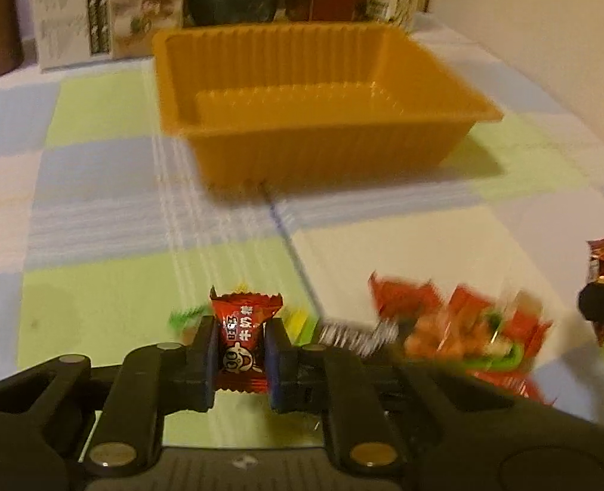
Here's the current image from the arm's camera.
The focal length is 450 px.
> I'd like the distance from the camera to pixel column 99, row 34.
roughly 44.7 centimeters
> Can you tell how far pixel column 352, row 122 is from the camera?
roughly 29.7 centimeters
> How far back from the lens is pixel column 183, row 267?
roughly 27.5 centimeters
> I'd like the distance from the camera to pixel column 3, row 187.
roughly 30.1 centimeters
